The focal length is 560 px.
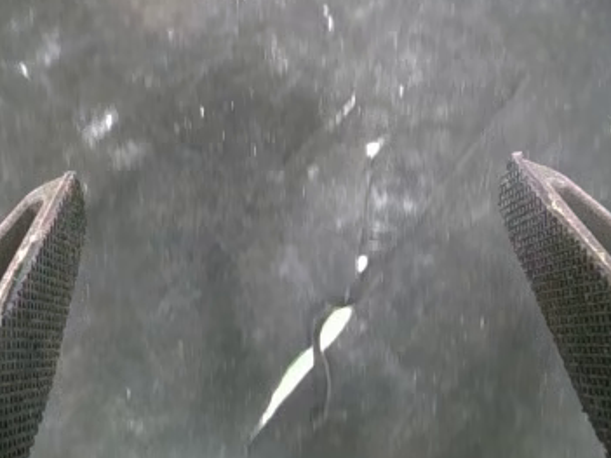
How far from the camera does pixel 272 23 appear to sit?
228 mm

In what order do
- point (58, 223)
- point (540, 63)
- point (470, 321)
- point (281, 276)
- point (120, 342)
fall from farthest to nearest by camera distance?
point (540, 63) → point (470, 321) → point (281, 276) → point (120, 342) → point (58, 223)

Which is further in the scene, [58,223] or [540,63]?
[540,63]

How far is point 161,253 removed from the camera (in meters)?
0.20

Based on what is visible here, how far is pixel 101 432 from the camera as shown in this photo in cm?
18.6

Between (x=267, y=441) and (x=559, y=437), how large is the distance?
4.68 inches

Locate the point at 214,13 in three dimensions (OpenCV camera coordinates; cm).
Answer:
(-3.7, -8.7, 22.1)

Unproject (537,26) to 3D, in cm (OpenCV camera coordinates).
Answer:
(10.6, -9.3, 26.6)

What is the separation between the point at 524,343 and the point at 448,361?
3.5 centimetres

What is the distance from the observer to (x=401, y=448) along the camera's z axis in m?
0.22

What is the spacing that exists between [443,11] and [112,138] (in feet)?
0.51

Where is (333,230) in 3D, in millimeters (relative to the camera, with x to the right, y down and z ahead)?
(10, 1, 222)

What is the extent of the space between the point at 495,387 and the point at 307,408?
0.254 ft

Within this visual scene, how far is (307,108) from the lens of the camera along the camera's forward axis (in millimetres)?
226

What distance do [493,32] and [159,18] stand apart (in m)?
0.15

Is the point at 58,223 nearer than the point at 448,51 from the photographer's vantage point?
Yes

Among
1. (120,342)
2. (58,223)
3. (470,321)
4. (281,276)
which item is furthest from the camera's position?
(470,321)

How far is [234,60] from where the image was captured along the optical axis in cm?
22.1

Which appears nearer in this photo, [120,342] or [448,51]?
[120,342]

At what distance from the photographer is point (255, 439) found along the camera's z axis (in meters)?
0.20

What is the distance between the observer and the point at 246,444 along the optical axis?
199 millimetres

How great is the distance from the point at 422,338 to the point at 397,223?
0.05 meters

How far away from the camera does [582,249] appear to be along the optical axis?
9.7 cm
